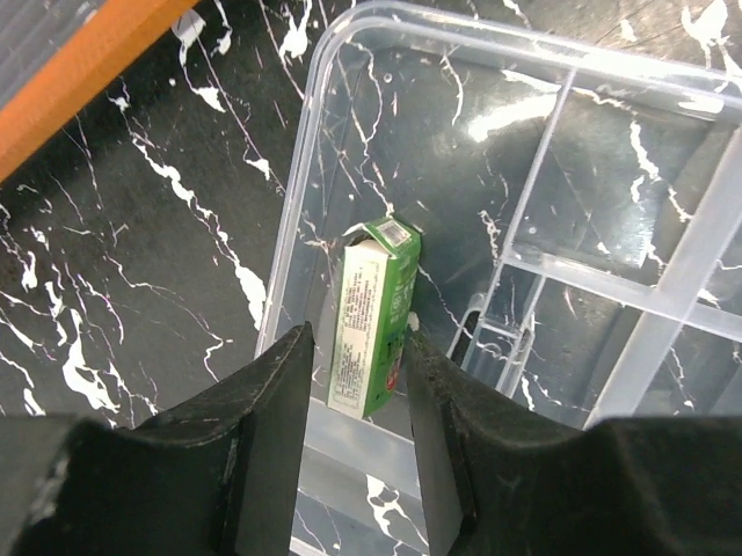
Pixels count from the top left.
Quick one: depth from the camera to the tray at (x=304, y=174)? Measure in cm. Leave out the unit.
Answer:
17.2
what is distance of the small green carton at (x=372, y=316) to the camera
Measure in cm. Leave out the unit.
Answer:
14.0
